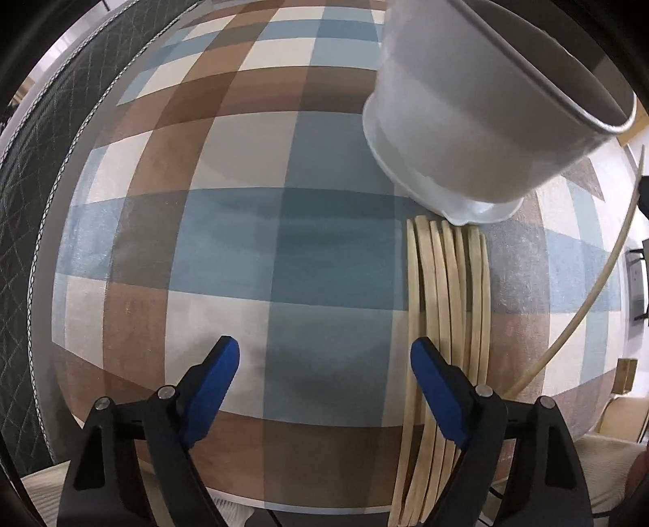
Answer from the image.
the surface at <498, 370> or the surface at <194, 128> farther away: The surface at <194, 128>
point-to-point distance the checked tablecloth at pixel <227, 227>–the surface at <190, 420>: 4 inches
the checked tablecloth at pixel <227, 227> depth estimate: 5 inches
